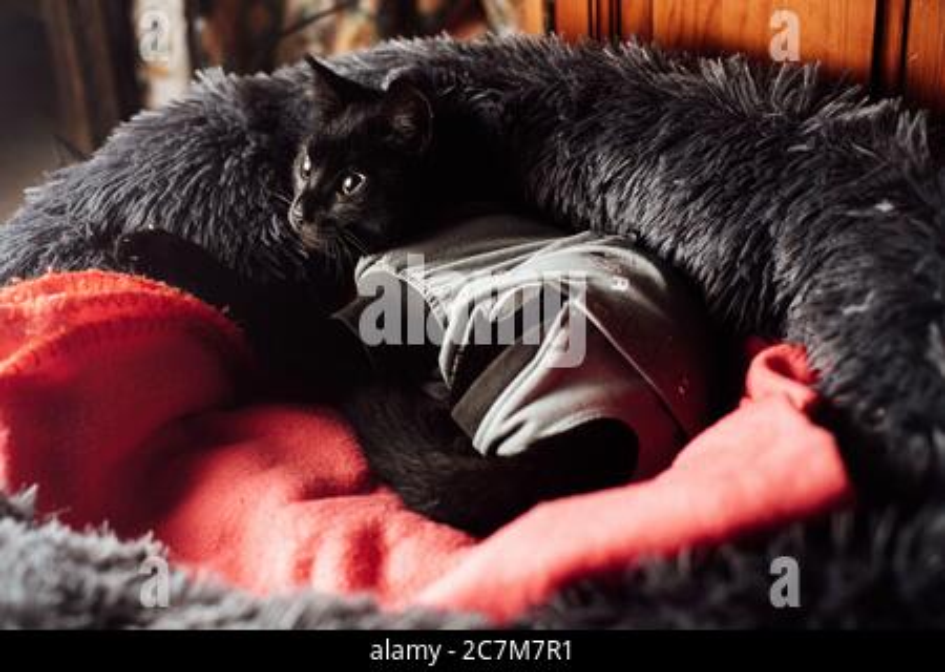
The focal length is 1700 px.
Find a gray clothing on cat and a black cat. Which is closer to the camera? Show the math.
Gray clothing on cat: at (542, 332), depth ~ 79.1 cm
Black cat: at (332, 362), depth ~ 90.6 cm
Compare the depths: 79.1 < 90.6
Closer: gray clothing on cat
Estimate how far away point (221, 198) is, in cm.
91.4
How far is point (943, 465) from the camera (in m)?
0.69
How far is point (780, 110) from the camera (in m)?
0.84
